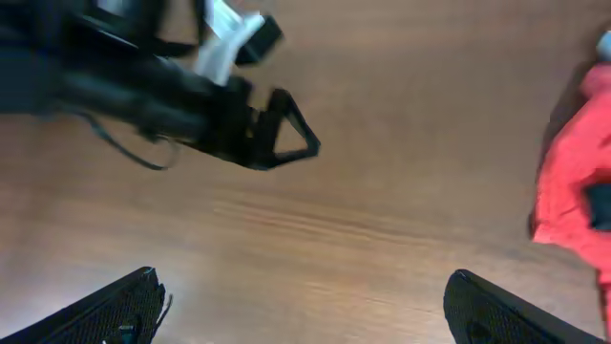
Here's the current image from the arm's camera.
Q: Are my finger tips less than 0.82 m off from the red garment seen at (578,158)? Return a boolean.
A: true
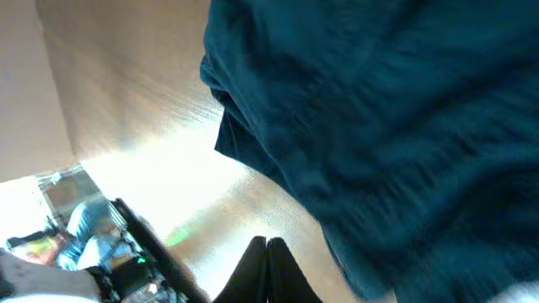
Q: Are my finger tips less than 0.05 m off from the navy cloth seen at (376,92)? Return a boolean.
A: false
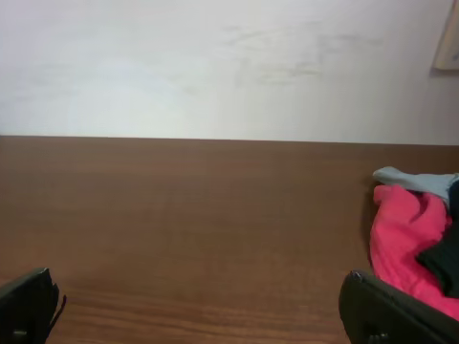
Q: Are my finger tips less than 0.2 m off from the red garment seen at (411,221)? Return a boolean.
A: false
